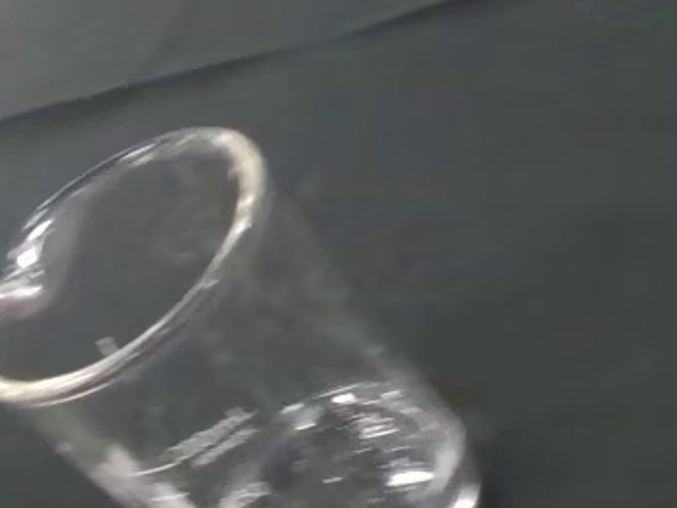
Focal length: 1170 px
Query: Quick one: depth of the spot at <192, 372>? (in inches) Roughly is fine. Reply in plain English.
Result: It's roughly 8 inches from the lens.
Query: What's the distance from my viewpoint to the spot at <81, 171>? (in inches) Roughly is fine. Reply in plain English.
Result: Its depth is about 19 inches.
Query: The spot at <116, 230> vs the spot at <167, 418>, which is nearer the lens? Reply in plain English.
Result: The spot at <167, 418> is in front.
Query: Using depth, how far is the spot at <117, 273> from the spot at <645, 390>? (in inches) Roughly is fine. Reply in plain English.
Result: ~5 inches
